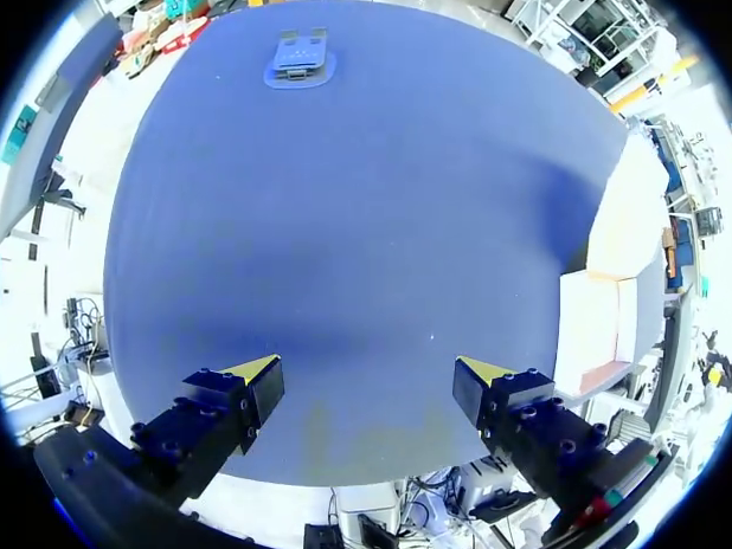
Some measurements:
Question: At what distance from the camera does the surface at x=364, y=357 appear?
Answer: approx. 19.7 centimeters

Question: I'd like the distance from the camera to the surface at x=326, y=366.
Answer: approx. 19.2 centimeters

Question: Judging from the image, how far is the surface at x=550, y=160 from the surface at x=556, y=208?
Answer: approx. 7.5 centimeters

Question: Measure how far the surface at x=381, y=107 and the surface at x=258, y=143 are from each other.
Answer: approx. 13.0 centimeters

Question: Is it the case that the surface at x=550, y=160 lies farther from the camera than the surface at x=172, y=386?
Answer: yes

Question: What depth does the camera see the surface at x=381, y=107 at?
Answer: approx. 21.8 centimeters

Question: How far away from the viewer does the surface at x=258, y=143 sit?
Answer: approx. 19.8 centimeters

